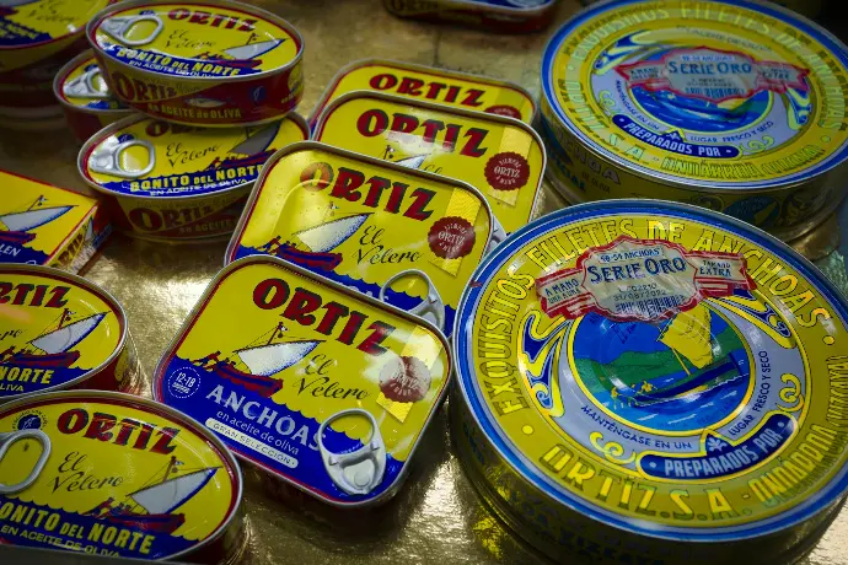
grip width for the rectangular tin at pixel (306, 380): 0.11 m
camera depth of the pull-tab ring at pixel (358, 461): 0.56 m
